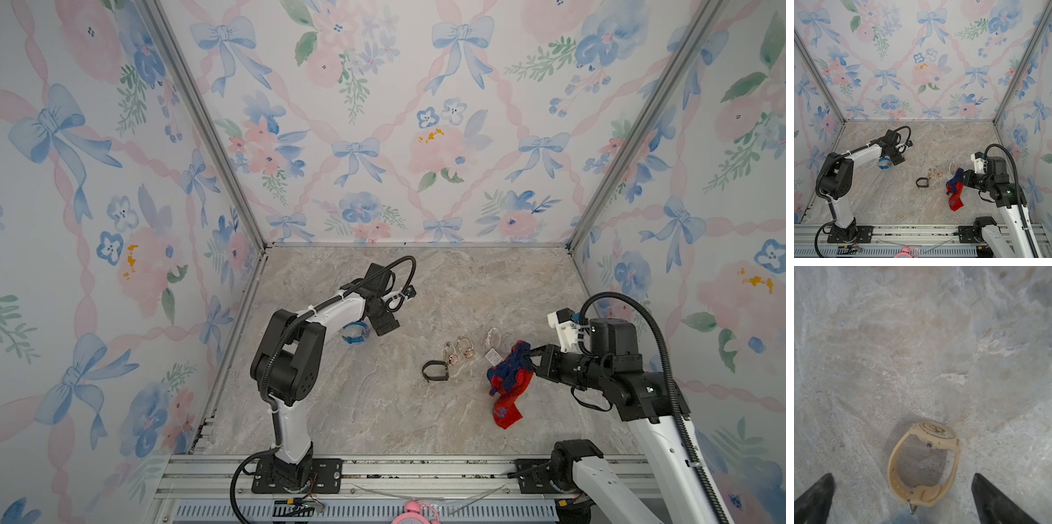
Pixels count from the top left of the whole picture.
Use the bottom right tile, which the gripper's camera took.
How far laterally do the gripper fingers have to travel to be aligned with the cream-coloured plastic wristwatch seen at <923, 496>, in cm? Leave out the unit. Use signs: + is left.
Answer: -1.7
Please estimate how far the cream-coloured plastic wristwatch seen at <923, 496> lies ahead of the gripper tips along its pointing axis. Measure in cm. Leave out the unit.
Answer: 1.2
